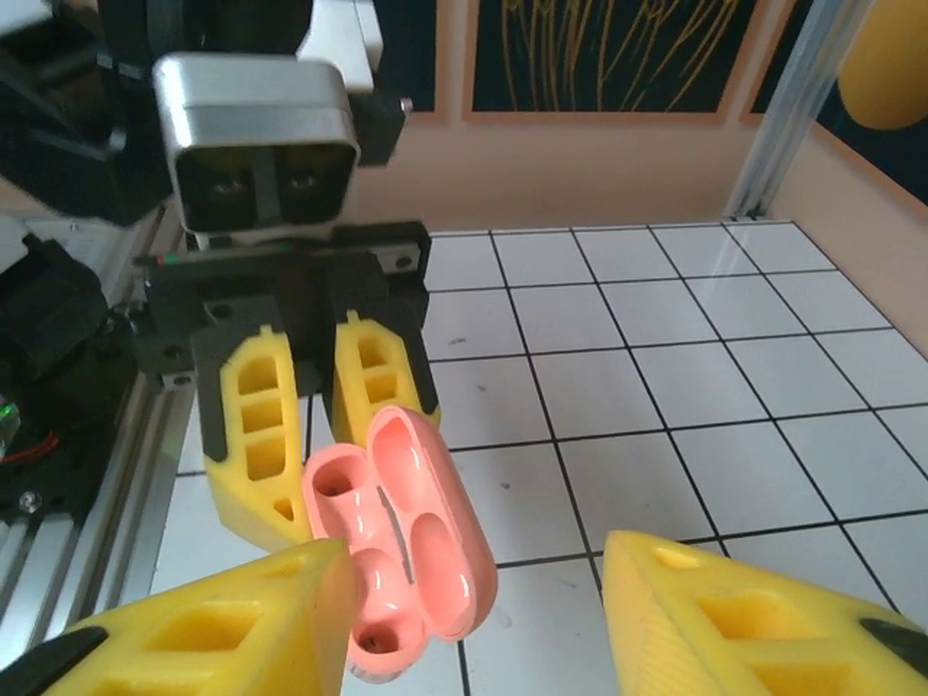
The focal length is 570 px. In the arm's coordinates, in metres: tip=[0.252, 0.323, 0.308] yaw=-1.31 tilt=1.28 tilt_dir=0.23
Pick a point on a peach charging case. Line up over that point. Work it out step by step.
Peach charging case: at (392, 496)
Going straight down, the gripper lands: below the picture
Gap right in the picture ≈ -0.017 m
Gap up in the picture ≈ 0.041 m
Picture right, in the arm's axes = (cos(yaw), sin(yaw)) = (cos(-1.31), sin(-1.31)) = (0.258, -0.966)
Picture up, in the arm's axes = (-sin(yaw), cos(yaw)) = (0.966, 0.258)
Move = gap right × picture right + gap up × picture up = -0.017 × (0.258, -0.966) + 0.041 × (0.966, 0.258) = (0.035, 0.027) m
Target = tip + move = (0.252, 0.323) + (0.035, 0.027) = (0.287, 0.350) m
Distance to move = √(0.035² + 0.027²) = 0.044 m
Lined up to begin with (within 0.02 m)? 0.044 ≥ 0.02, so no
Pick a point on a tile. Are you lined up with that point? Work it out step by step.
Tile: at (595, 390)
Going straight down, the gripper lands: below the picture
Gap right in the picture ≈ 0.144 m
Gap up in the picture ≈ 0.309 m
Picture right, in the arm's axes = (cos(yaw), sin(yaw)) = (cos(-1.31), sin(-1.31)) = (0.258, -0.966)
Picture up, in the arm's axes = (-sin(yaw), cos(yaw)) = (0.966, 0.258)
Move = gap right × picture right + gap up × picture up = 0.144 × (0.258, -0.966) + 0.309 × (0.966, 0.258) = (0.336, -0.059) m
Target = tip + move = (0.252, 0.323) + (0.336, -0.059) = (0.588, 0.264) m
Distance to move = √(0.336² + (-0.059)²) = 0.341 m
Lined up (within 0.02 m)? 0.341 ≥ 0.02, so no
